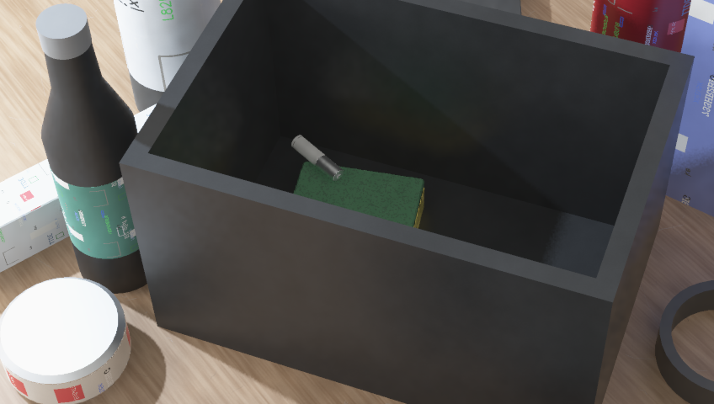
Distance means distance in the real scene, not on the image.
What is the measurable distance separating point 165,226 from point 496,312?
21.3 centimetres

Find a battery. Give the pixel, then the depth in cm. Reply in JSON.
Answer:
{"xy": [317, 158], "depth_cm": 103.5}

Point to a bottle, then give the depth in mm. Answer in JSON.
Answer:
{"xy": [88, 151], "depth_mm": 908}

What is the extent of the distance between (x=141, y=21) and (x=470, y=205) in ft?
0.88

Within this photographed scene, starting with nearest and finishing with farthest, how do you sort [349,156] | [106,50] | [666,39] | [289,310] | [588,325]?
[588,325]
[289,310]
[666,39]
[349,156]
[106,50]

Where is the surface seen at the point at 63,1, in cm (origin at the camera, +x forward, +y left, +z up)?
(121.1, 24.3, 16.6)

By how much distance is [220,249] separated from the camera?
899 mm

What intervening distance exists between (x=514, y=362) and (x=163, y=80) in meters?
0.36

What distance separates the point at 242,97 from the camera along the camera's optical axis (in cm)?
100.2

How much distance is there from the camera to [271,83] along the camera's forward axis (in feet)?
3.46

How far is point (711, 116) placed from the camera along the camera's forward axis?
0.98 meters

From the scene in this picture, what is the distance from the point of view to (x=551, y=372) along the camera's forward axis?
86.6cm

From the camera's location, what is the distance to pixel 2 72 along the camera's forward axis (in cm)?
116.0

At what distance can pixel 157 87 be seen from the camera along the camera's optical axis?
42.68 inches

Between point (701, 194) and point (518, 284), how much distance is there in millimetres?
276

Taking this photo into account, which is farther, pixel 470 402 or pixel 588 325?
pixel 470 402

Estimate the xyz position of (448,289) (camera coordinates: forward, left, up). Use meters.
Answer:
(0.841, -0.053, -0.050)

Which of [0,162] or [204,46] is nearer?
[204,46]

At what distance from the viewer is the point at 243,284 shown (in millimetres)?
919
